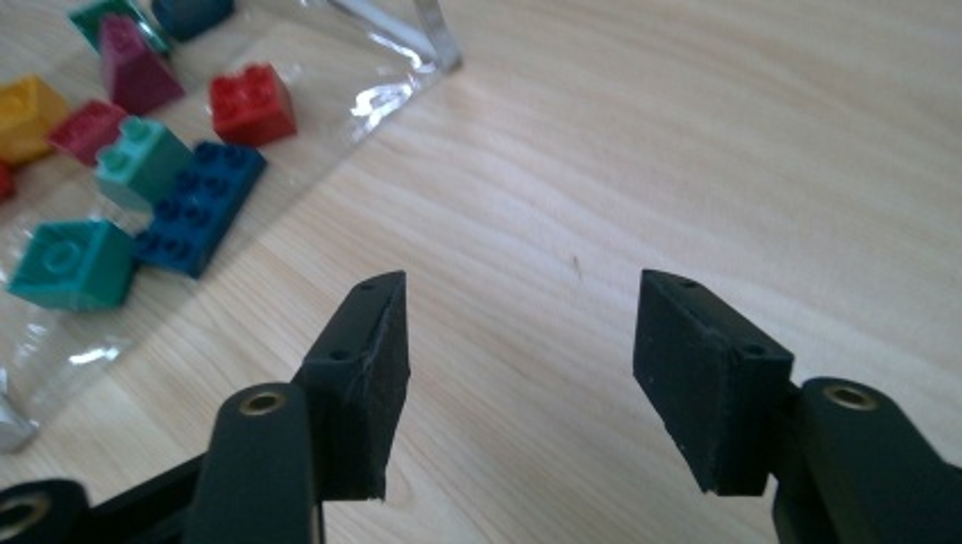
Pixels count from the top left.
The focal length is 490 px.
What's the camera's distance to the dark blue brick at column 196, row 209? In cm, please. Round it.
21 centimeters.
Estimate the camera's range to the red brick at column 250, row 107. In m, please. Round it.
0.22 meters.
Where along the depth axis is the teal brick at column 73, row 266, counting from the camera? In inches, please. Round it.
8 inches.
